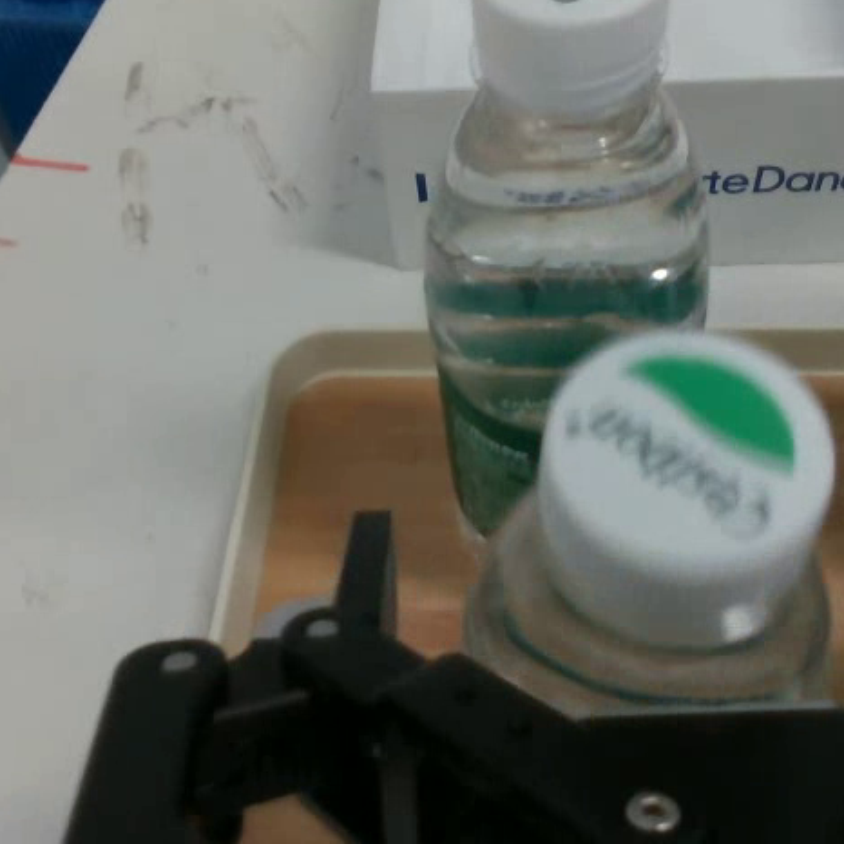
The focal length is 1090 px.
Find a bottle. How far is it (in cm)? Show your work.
Location: (567, 236)
Edge pixels: (428, 257), (707, 257)
Apparent size = 707 - 428 = 279 px
True size ≈ 5.4 cm
Depth = focal length × true size / apparent size = 1090 × 5.4 / 279 = 21.1 cm
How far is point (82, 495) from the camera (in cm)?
34.6
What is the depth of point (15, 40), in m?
0.60
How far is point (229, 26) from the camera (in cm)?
47.4
